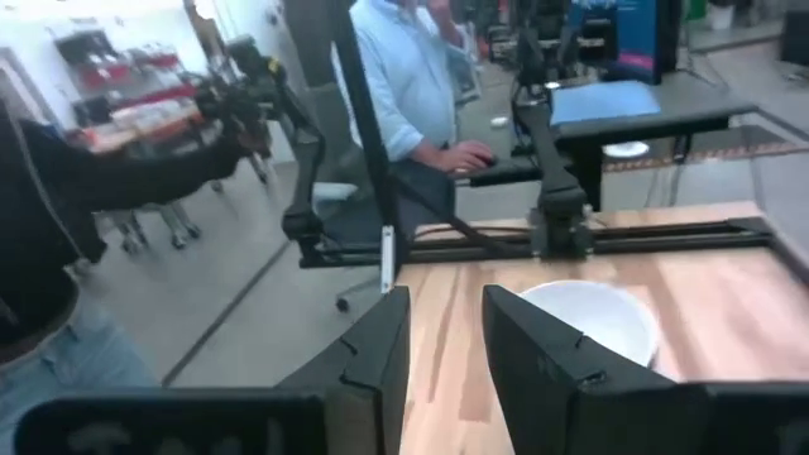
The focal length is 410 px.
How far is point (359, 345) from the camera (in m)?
0.071
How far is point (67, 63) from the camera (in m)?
3.598
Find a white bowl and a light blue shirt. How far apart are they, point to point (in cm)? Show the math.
White bowl: at (599, 309), depth ≈ 45.2 cm
Light blue shirt: at (402, 44), depth ≈ 129.6 cm
Offset across the image ≈ 71.1 cm
Depth offset = 129.6 - 45.2 = 84.4 cm
Total distance = sqrt(offset across the image^2 + depth offset^2) = sqrt(71.1^2 + 84.4^2) = 110.4 cm
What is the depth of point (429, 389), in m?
0.656
